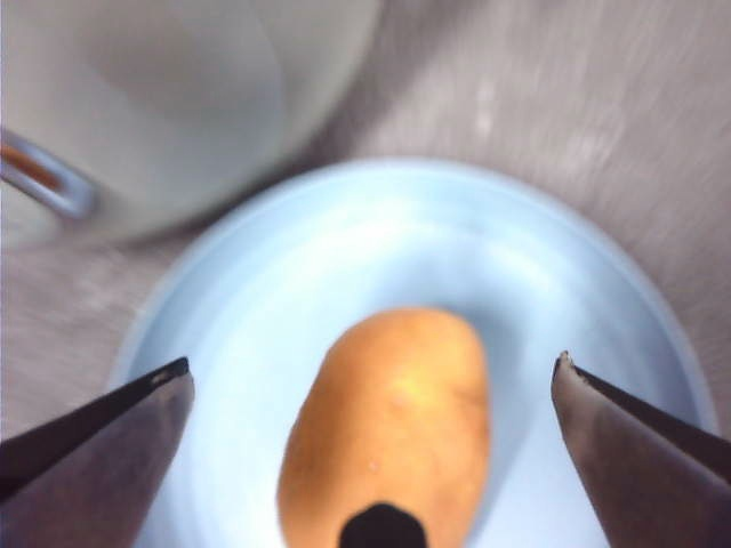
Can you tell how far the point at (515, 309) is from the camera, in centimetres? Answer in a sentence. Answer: In this image, the depth of the point at (515, 309) is roughly 19.9 cm.
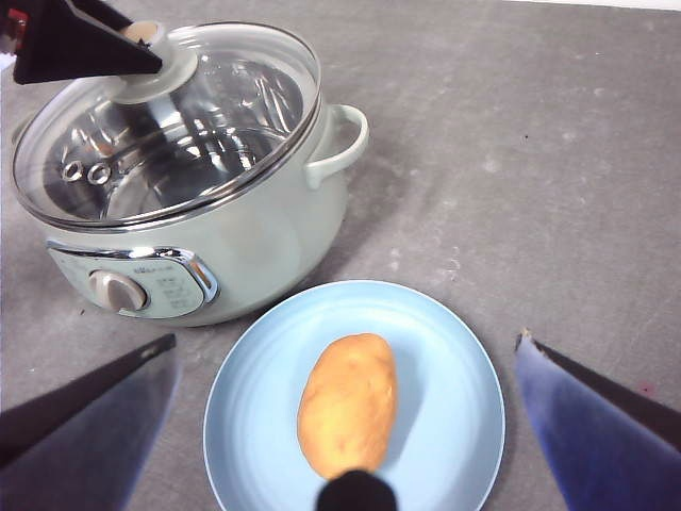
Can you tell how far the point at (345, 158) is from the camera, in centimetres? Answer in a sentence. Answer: In this image, the depth of the point at (345, 158) is roughly 33.5 cm.
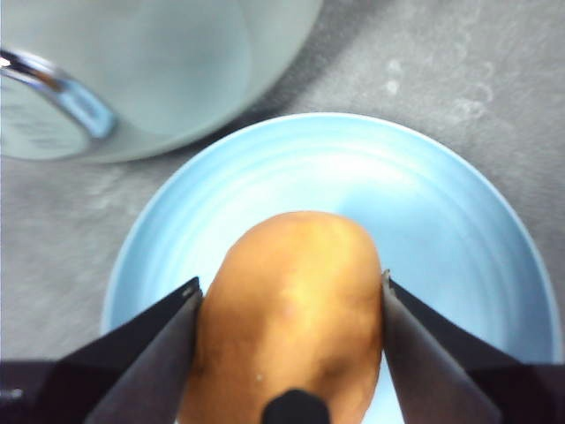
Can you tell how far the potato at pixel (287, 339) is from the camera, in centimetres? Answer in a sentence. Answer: In this image, the depth of the potato at pixel (287, 339) is roughly 9.3 cm.
